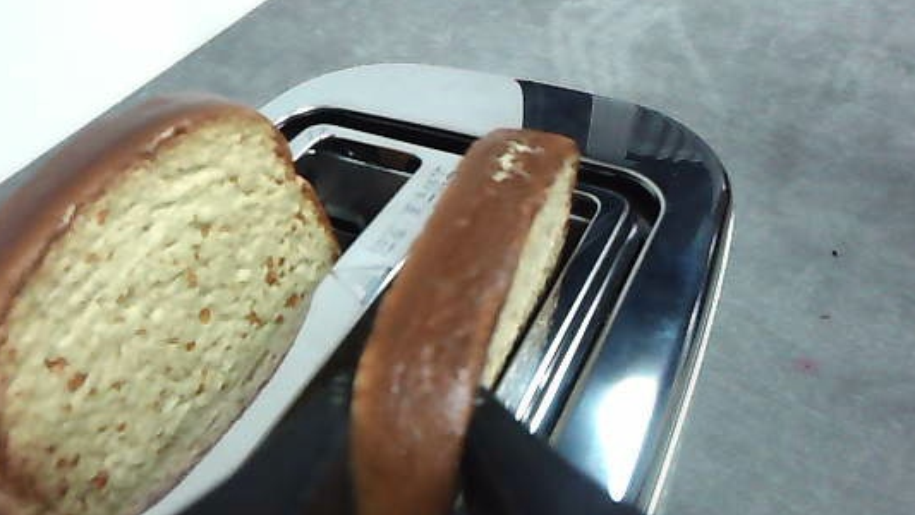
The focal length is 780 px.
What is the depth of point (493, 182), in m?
0.136
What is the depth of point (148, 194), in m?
0.173
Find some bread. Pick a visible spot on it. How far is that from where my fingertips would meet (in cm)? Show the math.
Where the fingertips would meet: pixel (405, 400), depth: about 13.3 cm
Bread: pixel (109, 323), depth: about 16.6 cm
Ahead = object depth - fingertip depth = 16.6 - 13.3 = 3.3 cm
Right of the fingertips: about -6.3 cm
Down from the fingertips: about -1.0 cm
Total distance = sqrt(ahead^2 + right^2 + down^2) = sqrt(3.3^2 + (-6.3)^2 + (-1.0)^2) = 7.2 cm
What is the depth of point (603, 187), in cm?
21.4
